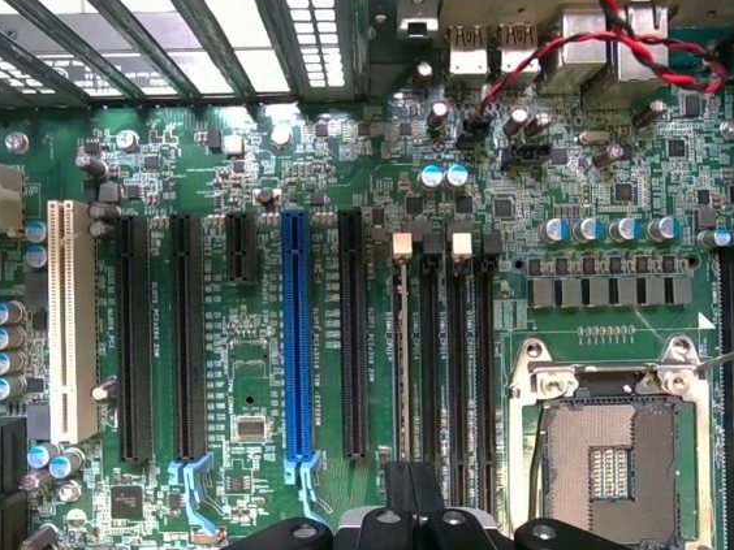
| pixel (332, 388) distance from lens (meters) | 0.193 |
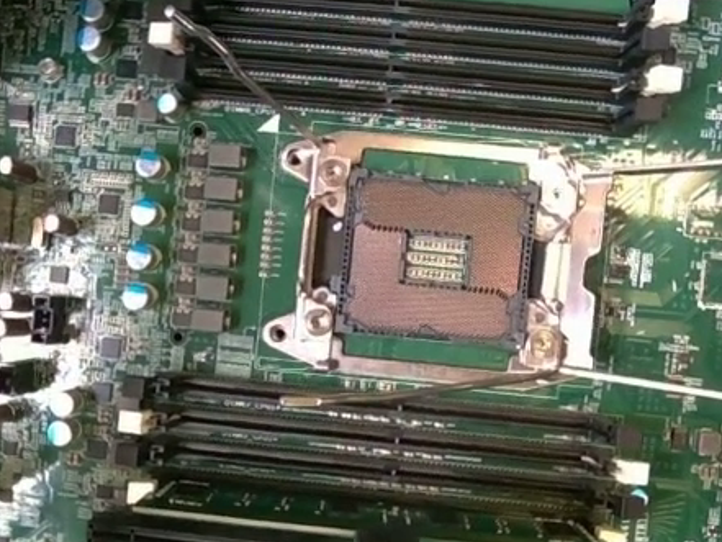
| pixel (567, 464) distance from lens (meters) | 0.199 |
